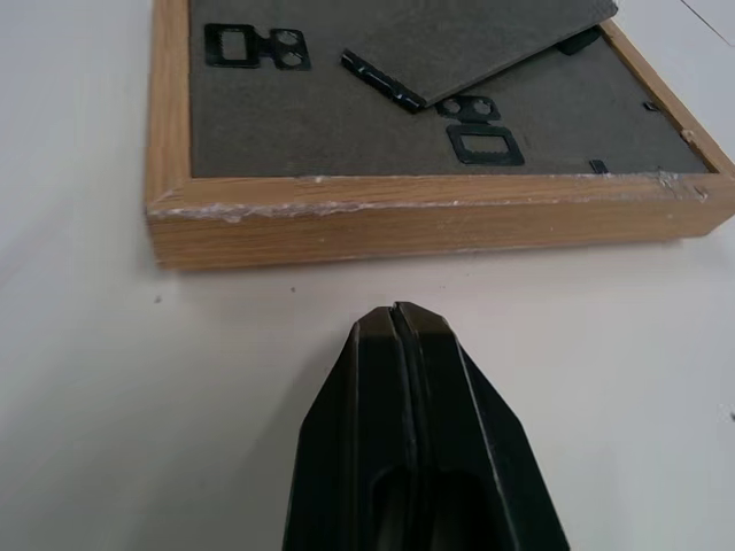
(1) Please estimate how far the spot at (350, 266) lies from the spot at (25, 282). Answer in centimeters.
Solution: 7.7
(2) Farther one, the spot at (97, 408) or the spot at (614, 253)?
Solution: spot at (614, 253)
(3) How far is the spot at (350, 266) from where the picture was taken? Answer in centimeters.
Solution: 12.2
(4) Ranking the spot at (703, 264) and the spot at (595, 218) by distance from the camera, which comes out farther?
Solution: spot at (703, 264)
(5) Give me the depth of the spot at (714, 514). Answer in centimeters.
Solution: 10.4
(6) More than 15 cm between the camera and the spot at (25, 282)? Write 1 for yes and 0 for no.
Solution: 0
